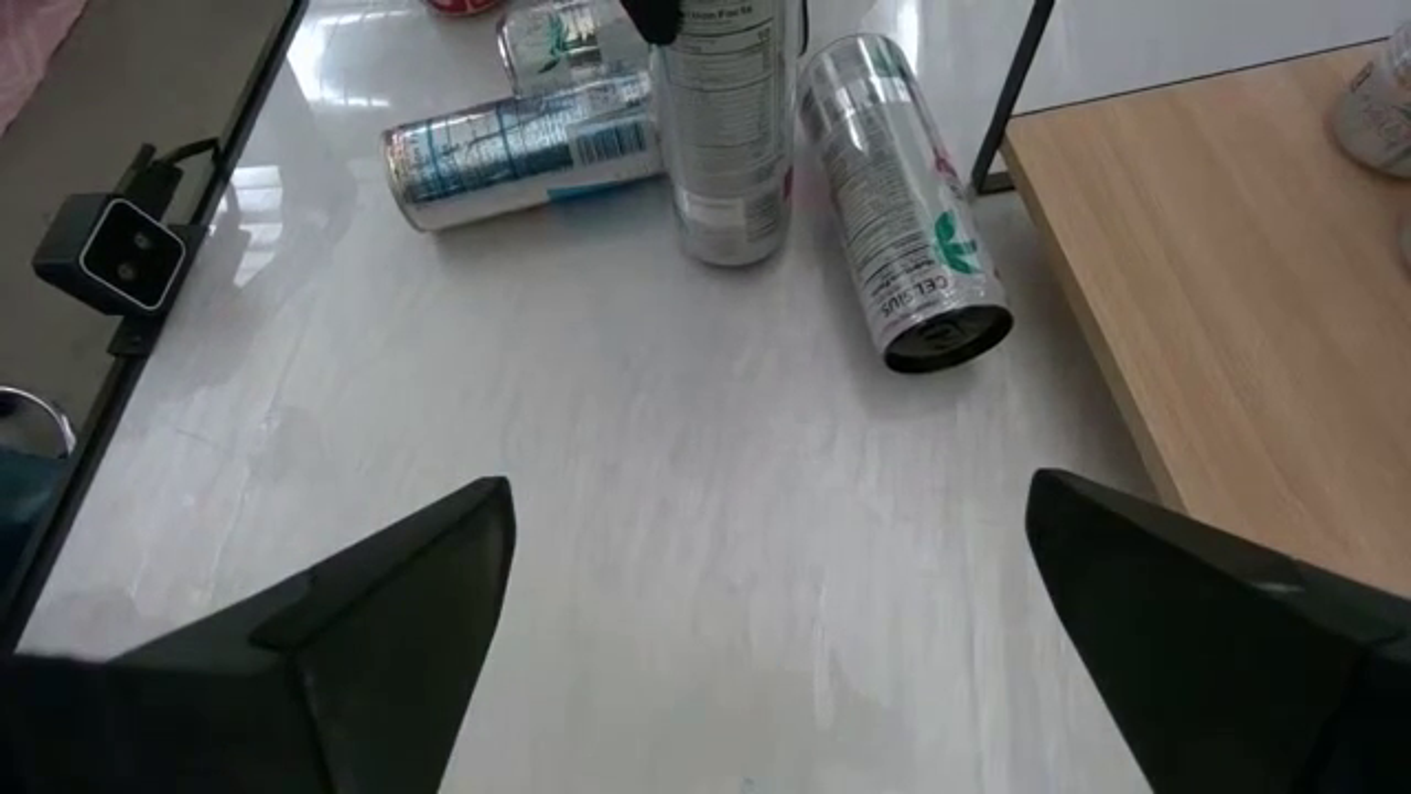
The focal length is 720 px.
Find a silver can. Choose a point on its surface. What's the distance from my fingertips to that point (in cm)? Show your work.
Where the fingertips would meet: at (770, 519), depth ≈ 10.9 cm
Silver can: at (488, 162), depth ≈ 34.1 cm
Ahead = object depth − fingertip depth = 34.1 − 10.9 = 23.2 cm
Right of the fingertips ≈ -11.2 cm
Down from the fingertips ≈ -13.1 cm
Distance = √(ahead² + right² + down²) = √(23.2² + (-11.2)² + (-13.1)²) = 28.9 cm
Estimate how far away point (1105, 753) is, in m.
0.261
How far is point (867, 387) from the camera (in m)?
0.327
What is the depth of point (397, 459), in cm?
33.3
